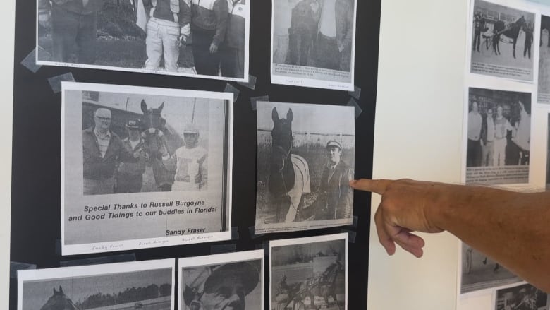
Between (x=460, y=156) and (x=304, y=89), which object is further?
(x=460, y=156)

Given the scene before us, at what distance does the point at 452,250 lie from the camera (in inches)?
27.8

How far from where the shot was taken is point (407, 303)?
26.3 inches

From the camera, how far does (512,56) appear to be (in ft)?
2.34

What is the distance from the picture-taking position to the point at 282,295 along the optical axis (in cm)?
57

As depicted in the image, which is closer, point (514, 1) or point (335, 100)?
point (335, 100)

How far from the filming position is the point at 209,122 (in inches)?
20.3

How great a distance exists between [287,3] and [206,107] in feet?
0.69

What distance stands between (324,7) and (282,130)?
0.21 metres

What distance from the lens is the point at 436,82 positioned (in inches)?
26.2

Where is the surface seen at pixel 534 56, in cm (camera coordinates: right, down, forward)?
(55, -21, 73)

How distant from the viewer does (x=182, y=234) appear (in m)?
0.51

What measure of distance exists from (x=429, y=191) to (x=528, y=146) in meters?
0.40

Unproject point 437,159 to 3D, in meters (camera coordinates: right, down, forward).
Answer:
(0.31, 0.01, 0.68)

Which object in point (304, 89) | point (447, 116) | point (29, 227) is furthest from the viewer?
point (447, 116)

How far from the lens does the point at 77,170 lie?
46 cm

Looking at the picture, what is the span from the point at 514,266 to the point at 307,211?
29 cm

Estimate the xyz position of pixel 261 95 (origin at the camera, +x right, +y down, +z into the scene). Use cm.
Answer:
(-2, -9, 54)

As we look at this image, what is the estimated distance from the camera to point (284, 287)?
58 centimetres

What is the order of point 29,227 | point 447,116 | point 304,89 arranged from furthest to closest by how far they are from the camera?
point 447,116 → point 304,89 → point 29,227

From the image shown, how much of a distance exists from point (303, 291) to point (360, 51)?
16.5 inches

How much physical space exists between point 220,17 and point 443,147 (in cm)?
48
